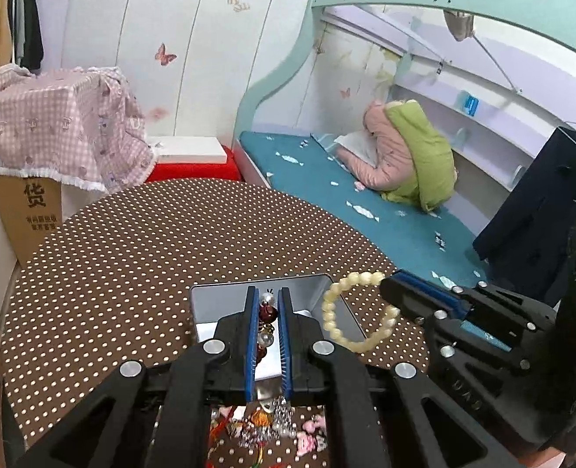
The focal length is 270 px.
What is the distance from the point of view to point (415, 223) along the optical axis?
1.250m

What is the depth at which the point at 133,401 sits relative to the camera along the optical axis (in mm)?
47

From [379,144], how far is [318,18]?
2.854ft

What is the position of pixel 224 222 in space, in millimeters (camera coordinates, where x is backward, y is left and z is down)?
(-405, 98, -17)

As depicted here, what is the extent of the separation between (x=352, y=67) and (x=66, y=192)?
5.890 feet

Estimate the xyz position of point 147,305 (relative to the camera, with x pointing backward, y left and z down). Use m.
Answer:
(-0.255, 0.150, 0.079)

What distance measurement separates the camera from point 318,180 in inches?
50.96

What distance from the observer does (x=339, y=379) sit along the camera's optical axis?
6.2 cm

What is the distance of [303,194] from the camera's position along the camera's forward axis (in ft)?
3.778

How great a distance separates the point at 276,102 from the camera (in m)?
1.537

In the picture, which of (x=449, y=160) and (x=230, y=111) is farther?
(x=230, y=111)

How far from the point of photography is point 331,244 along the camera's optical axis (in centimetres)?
43.6

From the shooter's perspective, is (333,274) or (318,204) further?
(318,204)

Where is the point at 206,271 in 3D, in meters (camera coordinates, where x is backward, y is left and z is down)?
(-0.322, 0.100, 0.047)

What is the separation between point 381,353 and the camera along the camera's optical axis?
28.9cm

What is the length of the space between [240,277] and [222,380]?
0.883 feet

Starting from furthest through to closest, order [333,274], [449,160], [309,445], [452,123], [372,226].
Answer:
[452,123] → [449,160] → [372,226] → [333,274] → [309,445]

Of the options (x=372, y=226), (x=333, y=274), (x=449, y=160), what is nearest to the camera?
(x=333, y=274)

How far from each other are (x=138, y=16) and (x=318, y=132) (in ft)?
4.593

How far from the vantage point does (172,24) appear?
986 millimetres

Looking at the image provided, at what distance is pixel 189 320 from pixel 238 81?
1491mm

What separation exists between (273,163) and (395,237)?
27.25 inches

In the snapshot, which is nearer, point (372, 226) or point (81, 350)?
point (81, 350)
